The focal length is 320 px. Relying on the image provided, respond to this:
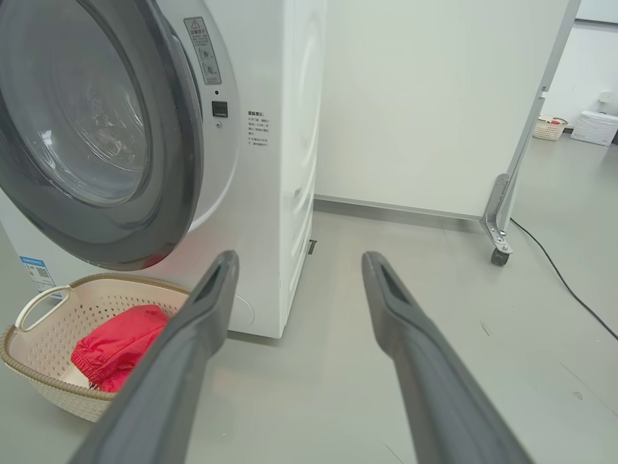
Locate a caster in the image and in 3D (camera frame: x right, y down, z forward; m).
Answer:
(499, 256), at (0.581, 0.074, 0.985)

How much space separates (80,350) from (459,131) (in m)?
1.102

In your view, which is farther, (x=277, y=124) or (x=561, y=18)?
(x=561, y=18)

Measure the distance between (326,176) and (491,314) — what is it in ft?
2.174

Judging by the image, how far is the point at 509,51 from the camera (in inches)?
35.49

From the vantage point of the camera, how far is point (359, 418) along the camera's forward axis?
1.759 ft

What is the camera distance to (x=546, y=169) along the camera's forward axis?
6.465 feet

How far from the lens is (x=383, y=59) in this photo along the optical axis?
95.7 cm

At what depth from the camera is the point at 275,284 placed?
1.863 feet

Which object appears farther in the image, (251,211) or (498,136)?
(498,136)

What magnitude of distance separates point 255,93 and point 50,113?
0.382 metres

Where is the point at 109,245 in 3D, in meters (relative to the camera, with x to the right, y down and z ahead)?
(-0.322, 0.020, 0.483)

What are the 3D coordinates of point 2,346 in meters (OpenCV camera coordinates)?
(-0.449, 0.166, 0.406)

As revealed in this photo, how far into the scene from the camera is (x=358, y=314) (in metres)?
0.767

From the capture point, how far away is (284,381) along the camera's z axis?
586 millimetres

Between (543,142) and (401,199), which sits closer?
(401,199)

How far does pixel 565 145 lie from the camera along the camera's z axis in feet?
8.591

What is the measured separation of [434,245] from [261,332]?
696 millimetres
